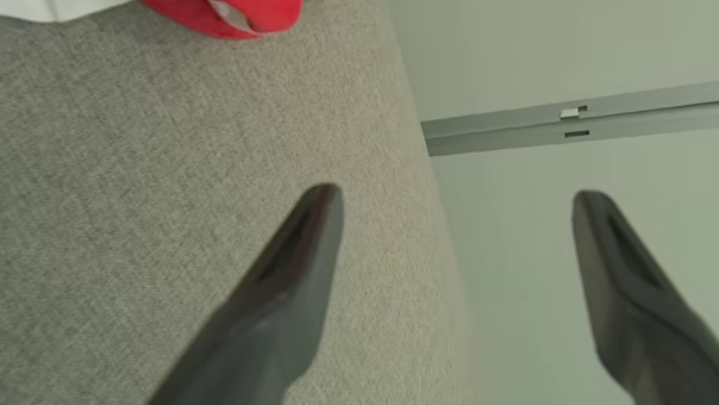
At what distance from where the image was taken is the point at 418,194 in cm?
40.9

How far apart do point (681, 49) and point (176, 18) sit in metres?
0.665

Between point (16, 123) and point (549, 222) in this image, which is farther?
point (549, 222)

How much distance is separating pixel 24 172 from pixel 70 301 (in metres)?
0.035

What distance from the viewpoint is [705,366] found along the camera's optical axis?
66 millimetres

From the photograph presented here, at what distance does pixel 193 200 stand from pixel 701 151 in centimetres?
75.2

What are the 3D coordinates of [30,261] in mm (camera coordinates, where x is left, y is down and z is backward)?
(79, 14, -150)

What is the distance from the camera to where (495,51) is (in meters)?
0.726

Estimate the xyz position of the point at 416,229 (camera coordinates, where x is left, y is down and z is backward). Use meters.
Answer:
(-0.039, 0.018, -0.393)

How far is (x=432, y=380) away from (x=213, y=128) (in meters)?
0.255

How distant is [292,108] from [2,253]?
13.3cm

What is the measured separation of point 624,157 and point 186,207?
72.3cm

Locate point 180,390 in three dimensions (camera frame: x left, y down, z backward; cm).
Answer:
(2.0, 2.2, -7.0)

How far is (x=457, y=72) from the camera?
756 millimetres

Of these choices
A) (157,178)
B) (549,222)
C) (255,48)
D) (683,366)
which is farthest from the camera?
(549,222)

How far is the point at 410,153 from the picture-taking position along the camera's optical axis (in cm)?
40.5

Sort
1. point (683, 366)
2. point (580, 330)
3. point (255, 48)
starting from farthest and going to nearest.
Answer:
point (580, 330)
point (255, 48)
point (683, 366)

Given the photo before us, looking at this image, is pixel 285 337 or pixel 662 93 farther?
pixel 662 93

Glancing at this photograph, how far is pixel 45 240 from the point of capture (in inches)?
6.05

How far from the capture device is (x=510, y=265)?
0.937 metres

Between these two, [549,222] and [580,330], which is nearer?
[549,222]

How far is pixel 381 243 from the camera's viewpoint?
13.04 inches

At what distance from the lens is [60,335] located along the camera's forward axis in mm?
157
